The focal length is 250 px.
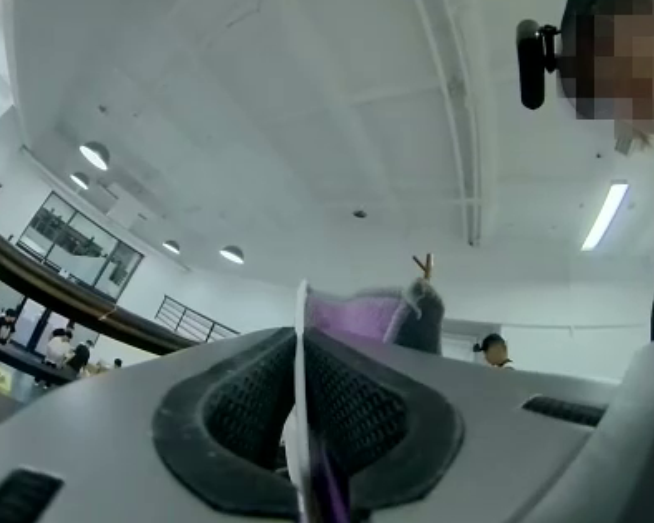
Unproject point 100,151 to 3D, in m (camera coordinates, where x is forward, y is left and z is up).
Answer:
(2.308, 2.988, 1.310)

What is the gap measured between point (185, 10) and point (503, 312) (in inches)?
221.93

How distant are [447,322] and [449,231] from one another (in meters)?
1.489

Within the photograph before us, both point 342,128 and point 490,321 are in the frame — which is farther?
point 490,321

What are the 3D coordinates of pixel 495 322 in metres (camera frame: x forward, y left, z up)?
(3.404, -2.423, -0.965)

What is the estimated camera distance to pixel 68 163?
370.0cm

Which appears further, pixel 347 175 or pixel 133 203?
pixel 133 203

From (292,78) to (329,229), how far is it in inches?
123.47

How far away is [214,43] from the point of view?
6.527 feet

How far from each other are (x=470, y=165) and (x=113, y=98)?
17.515 feet

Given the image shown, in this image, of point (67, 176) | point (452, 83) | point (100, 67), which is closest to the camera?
point (452, 83)

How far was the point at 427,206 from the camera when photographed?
3.659 meters

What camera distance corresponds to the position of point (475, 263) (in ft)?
12.434

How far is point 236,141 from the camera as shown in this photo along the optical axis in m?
3.469

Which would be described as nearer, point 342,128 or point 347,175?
point 342,128

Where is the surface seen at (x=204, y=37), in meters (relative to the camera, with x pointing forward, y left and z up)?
(1.880, 1.339, 2.463)

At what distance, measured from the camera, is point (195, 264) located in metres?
6.351

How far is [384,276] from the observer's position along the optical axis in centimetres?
434.2

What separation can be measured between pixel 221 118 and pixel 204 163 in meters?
1.180

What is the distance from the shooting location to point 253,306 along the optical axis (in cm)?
538.5

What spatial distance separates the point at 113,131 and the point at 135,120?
0.798 meters

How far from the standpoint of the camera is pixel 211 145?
3567 millimetres

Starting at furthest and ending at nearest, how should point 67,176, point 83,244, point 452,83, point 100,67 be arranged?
point 83,244 → point 67,176 → point 100,67 → point 452,83
